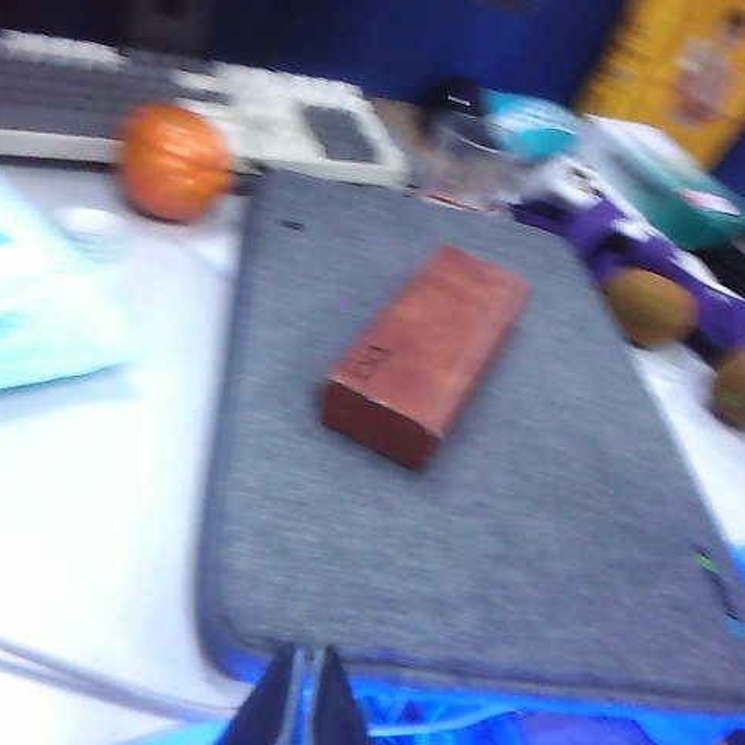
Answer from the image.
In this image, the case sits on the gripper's right.
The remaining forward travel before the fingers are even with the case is 27.3cm.
